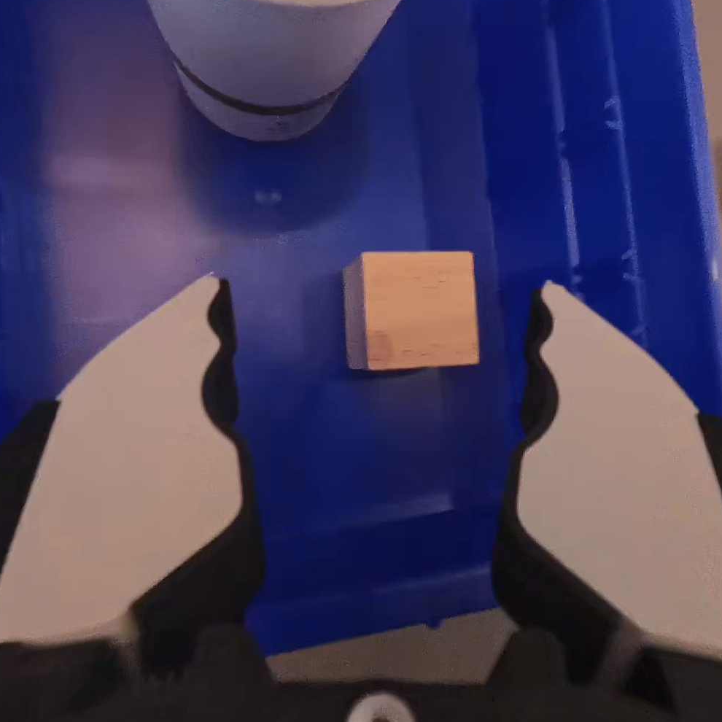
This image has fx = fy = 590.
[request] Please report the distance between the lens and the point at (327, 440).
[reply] That's 0.227 metres.
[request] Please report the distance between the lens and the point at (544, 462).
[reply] That's 0.080 metres.
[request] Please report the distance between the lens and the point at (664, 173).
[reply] That's 0.157 metres.
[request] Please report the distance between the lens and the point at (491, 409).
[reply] That's 0.240 metres.
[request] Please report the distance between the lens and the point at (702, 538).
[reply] That's 0.070 metres.
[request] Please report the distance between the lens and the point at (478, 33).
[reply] That's 0.237 metres.
